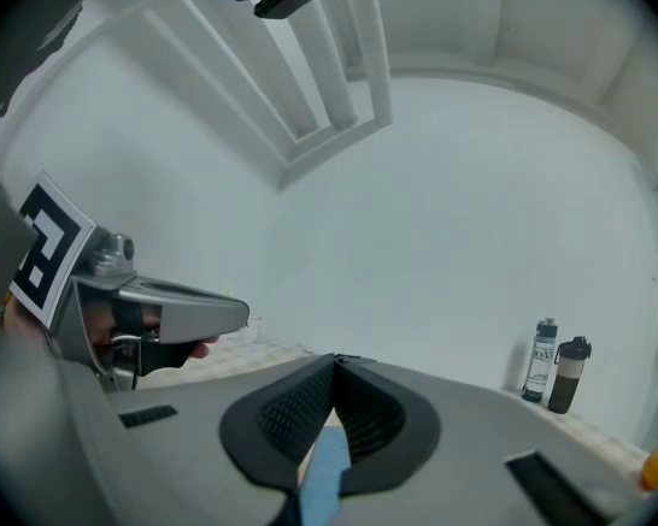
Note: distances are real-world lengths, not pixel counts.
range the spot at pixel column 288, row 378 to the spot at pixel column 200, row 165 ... 69.6 cm
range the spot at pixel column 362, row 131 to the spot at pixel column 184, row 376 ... 114.8 cm
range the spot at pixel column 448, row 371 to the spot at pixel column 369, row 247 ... 51.4 cm
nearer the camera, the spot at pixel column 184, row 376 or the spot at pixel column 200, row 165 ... the spot at pixel column 184, row 376
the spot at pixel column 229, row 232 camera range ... 64.6 cm
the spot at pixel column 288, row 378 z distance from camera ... 7.1 cm
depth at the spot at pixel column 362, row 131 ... 79.7 cm
